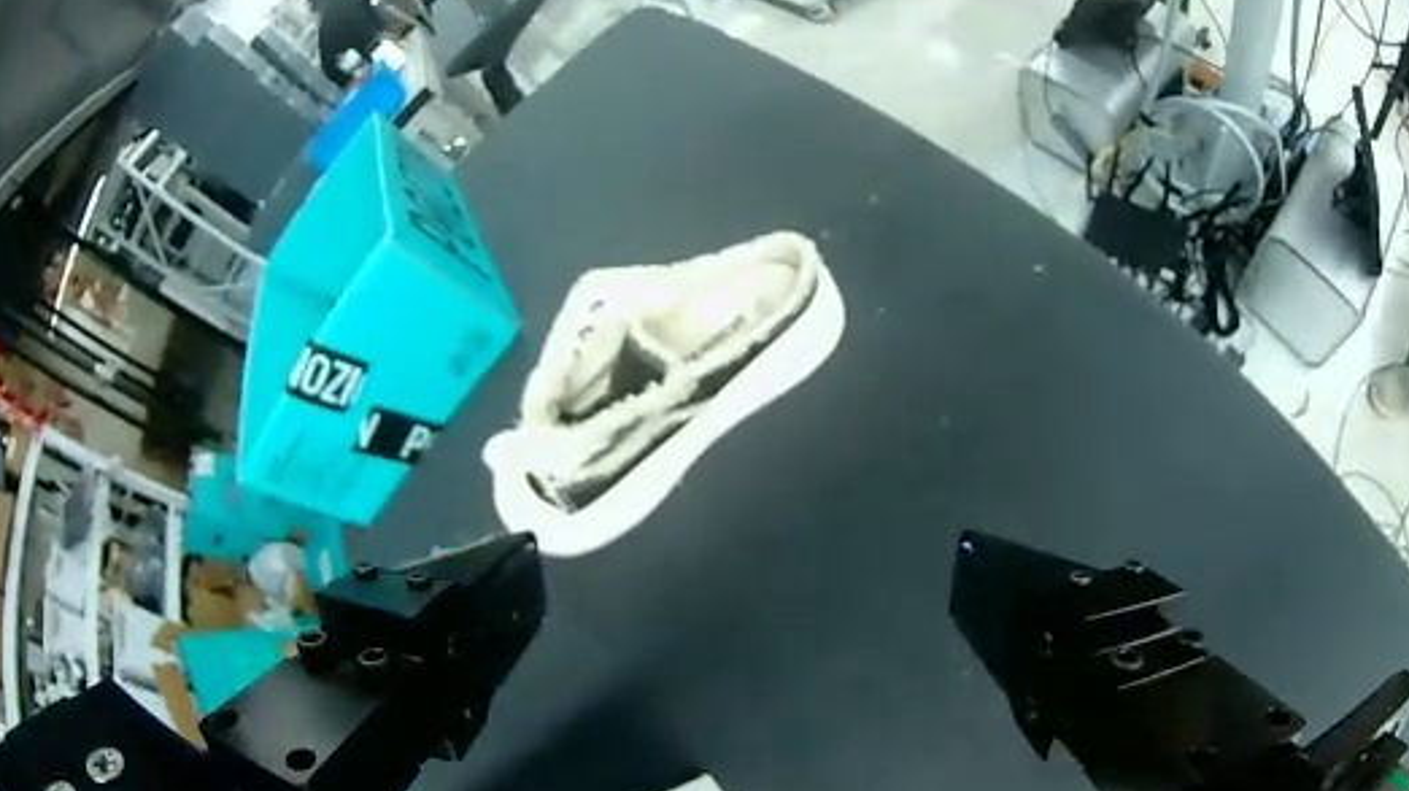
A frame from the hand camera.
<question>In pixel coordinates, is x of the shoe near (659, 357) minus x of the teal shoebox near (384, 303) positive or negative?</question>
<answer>positive</answer>
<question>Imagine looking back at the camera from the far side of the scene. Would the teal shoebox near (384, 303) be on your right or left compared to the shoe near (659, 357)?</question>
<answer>right</answer>
